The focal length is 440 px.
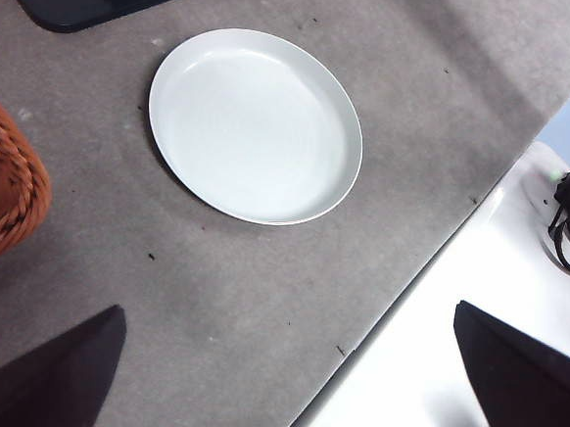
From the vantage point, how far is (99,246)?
309 mm

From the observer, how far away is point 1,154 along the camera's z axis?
0.826ft

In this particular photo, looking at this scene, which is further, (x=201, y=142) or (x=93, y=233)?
(x=201, y=142)

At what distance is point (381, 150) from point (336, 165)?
0.06 metres

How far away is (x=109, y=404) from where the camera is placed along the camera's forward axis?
0.916 ft

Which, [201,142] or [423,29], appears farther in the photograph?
[423,29]

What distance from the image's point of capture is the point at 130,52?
0.37 metres

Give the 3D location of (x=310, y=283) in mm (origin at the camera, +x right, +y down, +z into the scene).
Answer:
(21, 56, 357)

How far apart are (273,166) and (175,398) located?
19.2cm

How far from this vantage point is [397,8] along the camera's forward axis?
522mm

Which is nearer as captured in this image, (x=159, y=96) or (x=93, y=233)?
(x=93, y=233)

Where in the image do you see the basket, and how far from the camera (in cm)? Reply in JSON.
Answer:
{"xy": [5, 183], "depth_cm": 25.7}

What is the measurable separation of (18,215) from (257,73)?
240 millimetres

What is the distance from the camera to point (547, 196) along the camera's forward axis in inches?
19.68

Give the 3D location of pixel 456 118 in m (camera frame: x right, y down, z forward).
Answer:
(0.191, -0.105, 0.491)

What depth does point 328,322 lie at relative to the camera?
35.0cm

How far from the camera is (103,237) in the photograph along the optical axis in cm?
31.2

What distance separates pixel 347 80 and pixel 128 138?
0.741ft
